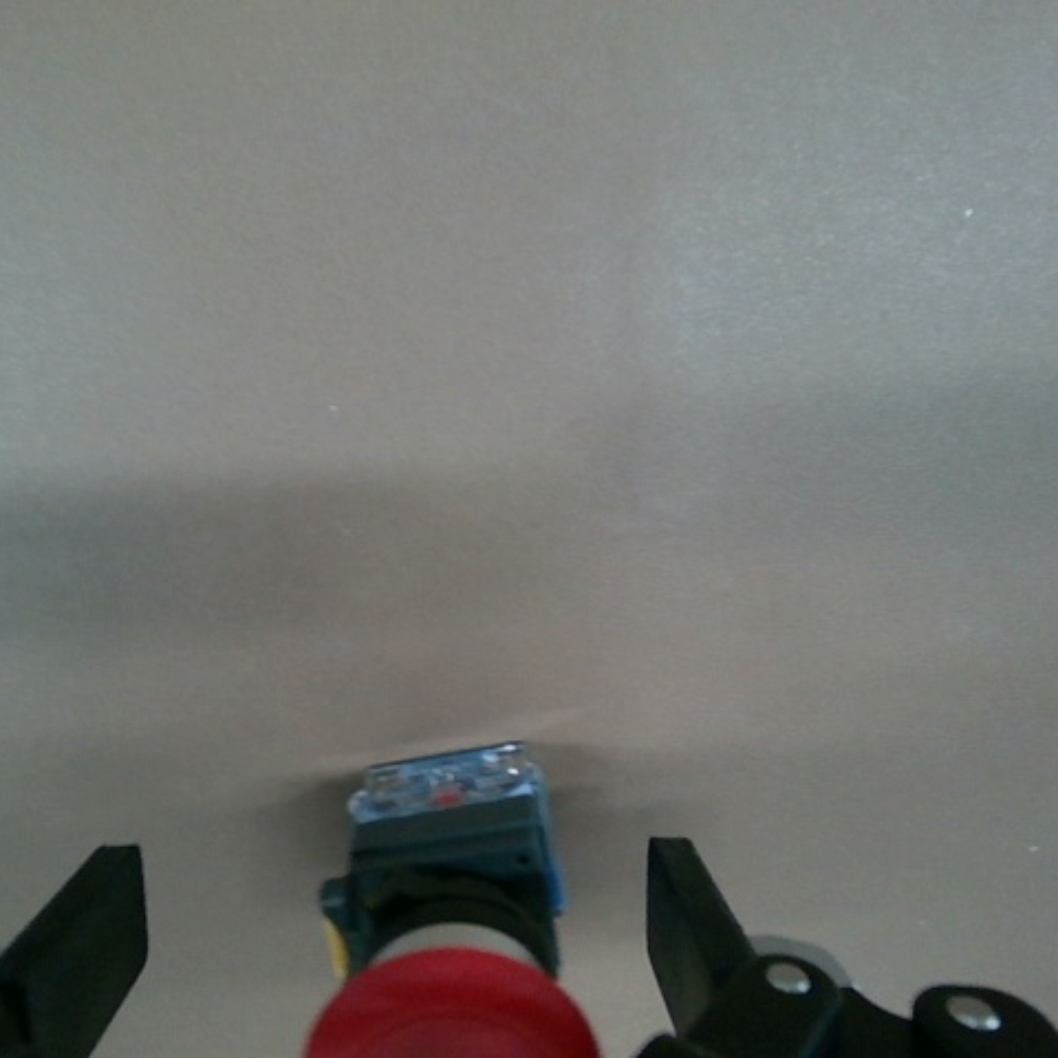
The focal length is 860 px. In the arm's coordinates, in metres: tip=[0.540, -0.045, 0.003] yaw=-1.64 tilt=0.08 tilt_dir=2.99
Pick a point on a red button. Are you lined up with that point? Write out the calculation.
Red button: pixel (455, 1019)
Spot straight below the gripper: (400, 861)
Gap right in the picture ≈ 0.011 m
Gap up in the picture ≈ 0.012 m (as if seen from straight overhead; perspective puts the point's pixel below the landing spot)
Picture right, in the arm's axes = (cos(yaw), sin(yaw)) = (cos(-1.64), sin(-1.64)) = (-0.069, -0.998)
Picture up, in the arm's axes = (-sin(yaw), cos(yaw)) = (0.998, -0.069)
Move = gap right × picture right + gap up × picture up = 0.011 × (-0.069, -0.998) + 0.012 × (0.998, -0.069) = (0.011, -0.012) m
New position = tip + move = (0.540, -0.045) + (0.011, -0.012) = (0.551, -0.057) m
Distance to move = √(0.011² + (-0.012)²) = 0.016 m
Lined up (within 0.02 m)? 0.016 < 0.02, so yes
